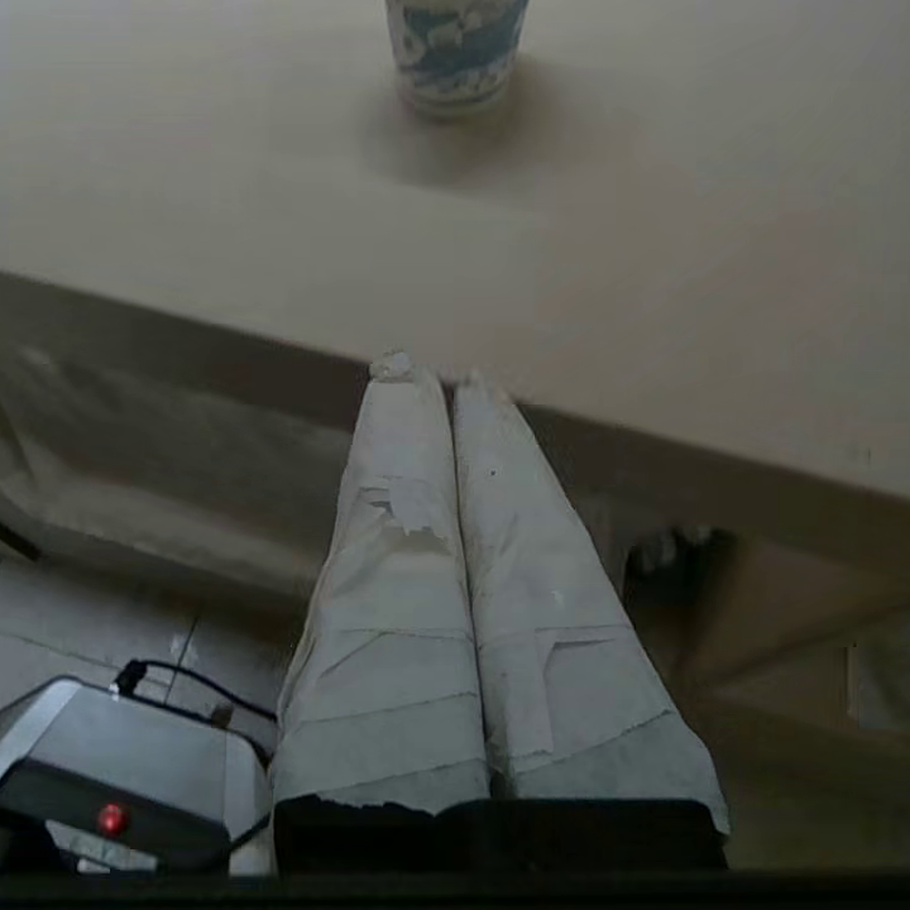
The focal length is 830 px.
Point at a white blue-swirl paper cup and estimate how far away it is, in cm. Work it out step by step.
Pixel: (454, 36)
Endpoints: (394, 58), (515, 58)
Size in the image = 515 - 394 = 121 px
Actual size ≈ 5.2 cm
Distance = focal length · actual size / size in the image = 830 · 5.2 / 121 = 35.7 cm
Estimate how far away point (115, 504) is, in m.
0.827
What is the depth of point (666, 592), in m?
0.747
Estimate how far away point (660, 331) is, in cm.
32.0
